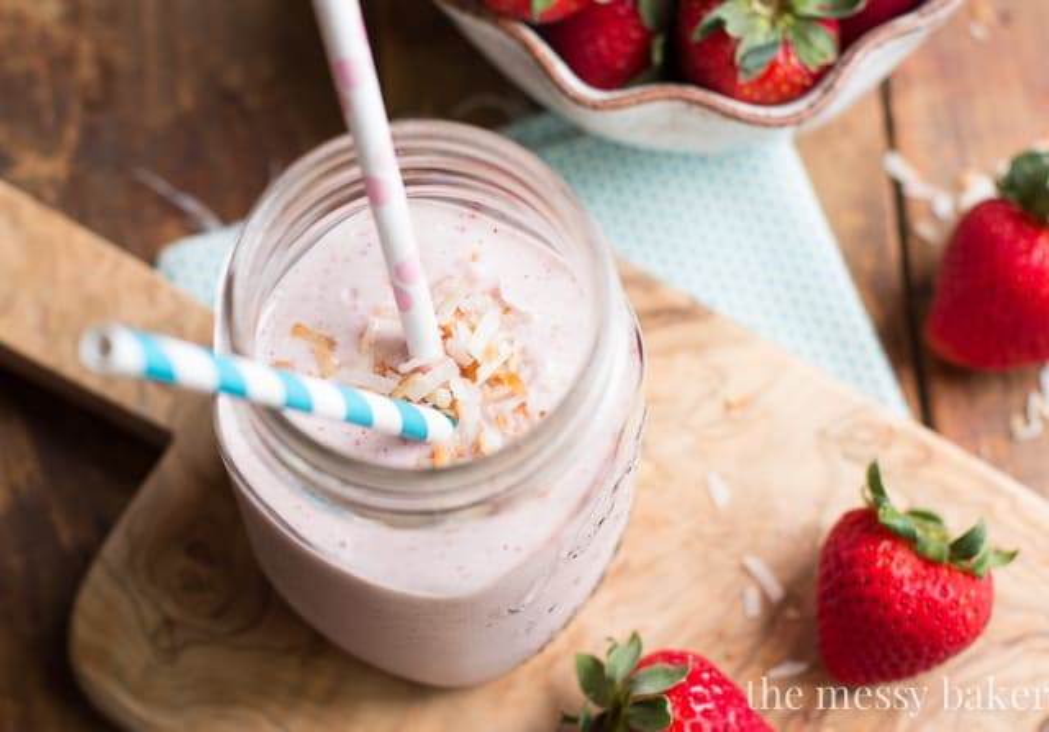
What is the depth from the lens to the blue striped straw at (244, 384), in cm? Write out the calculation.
Edges: (79, 341), (453, 423)
Real size parallel to the image plane ≈ 6.0 cm
Apparent size = sqrt((453 - 79)^2 + (423 - 341)^2) = 383 px
Focal length ≈ 1990 px
Distance from the camera = focal length * real size / apparent size = 1990 * 6.0 / 383 = 31.2 cm
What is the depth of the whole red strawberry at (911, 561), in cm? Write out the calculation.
Edges: (939, 515), (841, 684)
Real size parallel to the image plane ≈ 3.9 cm
Apparent size = sqrt((939 - 841)^2 + (684 - 515)^2) = 195 px
Distance from the camera = focal length * real size / apparent size = 1990 * 3.9 / 195 = 39.8 cm
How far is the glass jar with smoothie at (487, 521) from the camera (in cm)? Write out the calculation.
Edges: (427, 120), (427, 685)
Real size parallel to the image plane ≈ 10.2 cm
Apparent size = 685 - 120 = 565 px
Distance from the camera = focal length * real size / apparent size = 1990 * 10.2 / 565 = 35.9 cm
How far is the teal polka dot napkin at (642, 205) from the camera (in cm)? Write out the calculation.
Edges: (156, 256), (892, 369)
Real size parallel to the image plane ≈ 18.0 cm
Apparent size = sqrt((892 - 156)^2 + (369 - 256)^2) = 745 px
Distance from the camera = focal length * real size / apparent size = 1990 * 18.0 / 745 = 48.1 cm
